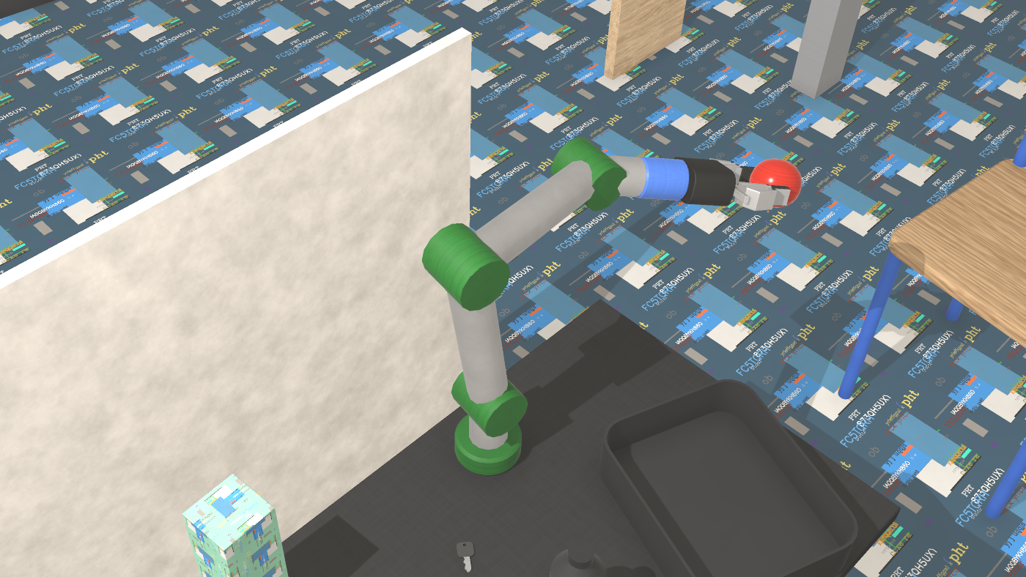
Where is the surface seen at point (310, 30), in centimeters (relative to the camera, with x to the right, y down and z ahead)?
(-58.9, -75.1, 344.9)

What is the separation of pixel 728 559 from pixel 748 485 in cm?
11.9

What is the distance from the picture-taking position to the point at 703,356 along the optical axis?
262.5 centimetres

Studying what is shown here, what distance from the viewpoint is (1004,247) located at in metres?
2.229

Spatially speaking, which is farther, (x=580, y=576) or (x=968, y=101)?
(x=968, y=101)

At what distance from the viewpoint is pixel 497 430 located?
1.501 m

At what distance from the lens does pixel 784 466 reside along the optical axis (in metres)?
1.571

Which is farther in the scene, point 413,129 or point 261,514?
point 413,129

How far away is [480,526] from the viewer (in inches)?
59.46

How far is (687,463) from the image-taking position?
1.586 m

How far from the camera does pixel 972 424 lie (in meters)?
2.519

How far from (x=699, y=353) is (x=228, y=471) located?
3.848ft

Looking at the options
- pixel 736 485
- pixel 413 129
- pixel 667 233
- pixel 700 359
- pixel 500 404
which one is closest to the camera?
pixel 500 404

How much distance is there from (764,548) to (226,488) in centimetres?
67.3

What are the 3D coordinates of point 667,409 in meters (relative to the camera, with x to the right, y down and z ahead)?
(0.206, 0.162, 1.585)

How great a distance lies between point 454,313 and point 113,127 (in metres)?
2.065

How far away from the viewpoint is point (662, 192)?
5.127 ft
